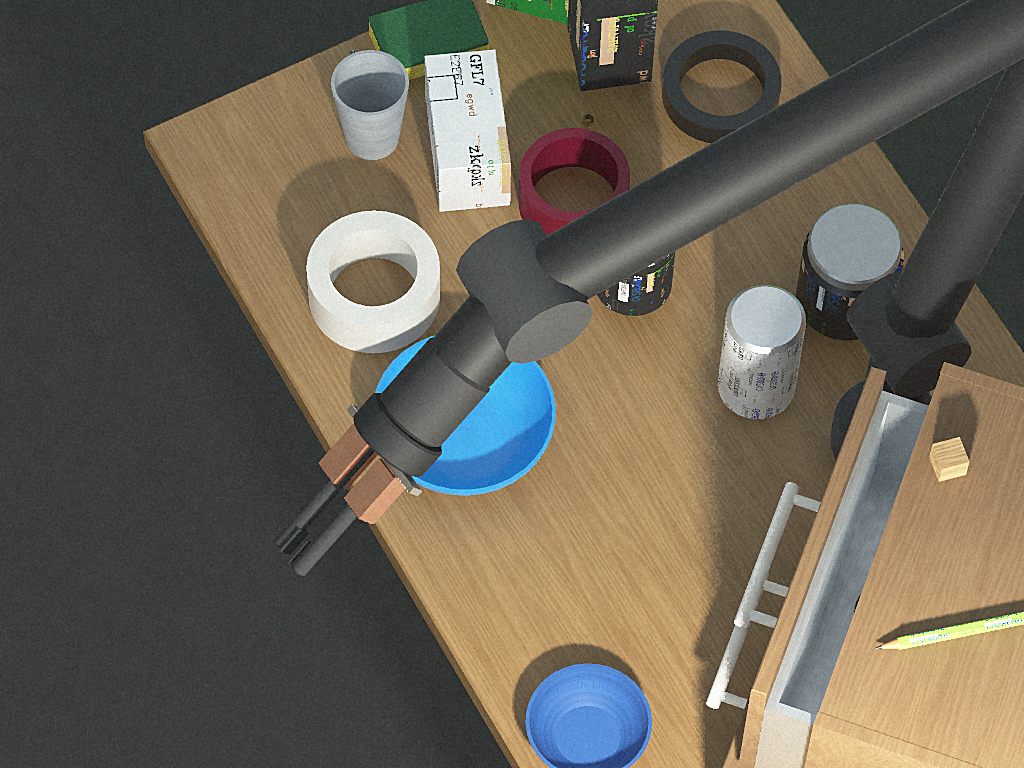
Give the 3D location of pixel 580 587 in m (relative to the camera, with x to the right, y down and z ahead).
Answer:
(0.057, 0.168, 3.035)

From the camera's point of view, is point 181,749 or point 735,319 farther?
point 181,749

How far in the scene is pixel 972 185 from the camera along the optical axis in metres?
2.75

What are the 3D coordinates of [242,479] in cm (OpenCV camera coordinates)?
(-30.2, 10.7, 410.6)

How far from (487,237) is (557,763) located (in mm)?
515

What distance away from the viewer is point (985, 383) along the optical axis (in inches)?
108.33

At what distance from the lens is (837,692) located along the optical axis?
263.0 cm

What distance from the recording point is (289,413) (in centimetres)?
414.7

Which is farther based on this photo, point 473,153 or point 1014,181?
point 473,153

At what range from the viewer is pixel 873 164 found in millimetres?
3236

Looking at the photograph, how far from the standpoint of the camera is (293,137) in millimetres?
3242

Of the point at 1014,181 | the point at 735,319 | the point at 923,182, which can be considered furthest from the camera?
the point at 923,182

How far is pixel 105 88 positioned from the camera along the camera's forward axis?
14.282 ft

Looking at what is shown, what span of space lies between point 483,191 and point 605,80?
0.17 meters

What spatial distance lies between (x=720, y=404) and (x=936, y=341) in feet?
0.92

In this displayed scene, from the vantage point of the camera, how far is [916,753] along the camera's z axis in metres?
2.61

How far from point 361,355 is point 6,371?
3.685 feet
